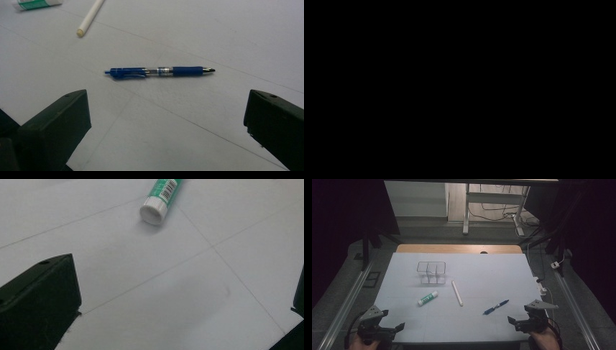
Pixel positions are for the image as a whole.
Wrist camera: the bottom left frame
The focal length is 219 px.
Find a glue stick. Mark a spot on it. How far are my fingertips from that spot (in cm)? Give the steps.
Where the fingertips would meet: at (181, 273), depth: about 10.8 cm
Glue stick: at (164, 191), depth: about 21.9 cm
Forward = object depth - fingertip depth = 21.9 - 10.8 = 11.1 cm
Right of the fingertips: about -1.2 cm
Down from the fingertips: about -8.7 cm
Distance = sqrt(forward^2 + right^2 + down^2) = sqrt(11.1^2 + (-1.2)^2 + (-8.7)^2) = 14.2 cm
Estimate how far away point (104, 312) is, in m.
0.180
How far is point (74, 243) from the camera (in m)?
0.205
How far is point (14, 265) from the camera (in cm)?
18.7
